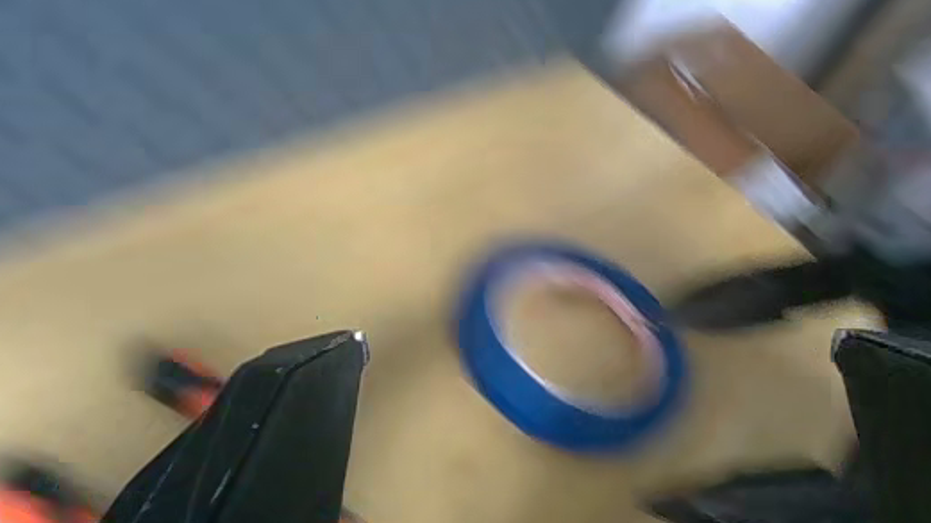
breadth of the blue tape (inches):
4.3
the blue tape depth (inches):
11.4
